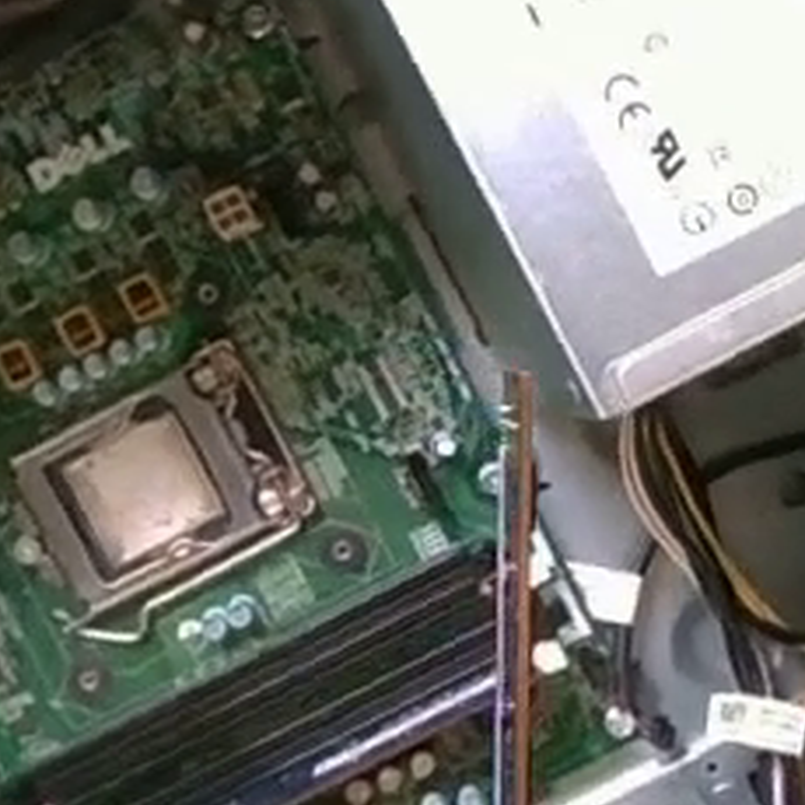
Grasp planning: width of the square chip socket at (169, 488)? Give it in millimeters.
68 mm
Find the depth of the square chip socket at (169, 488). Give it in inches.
Roughly 14.0 in from the viewpoint.
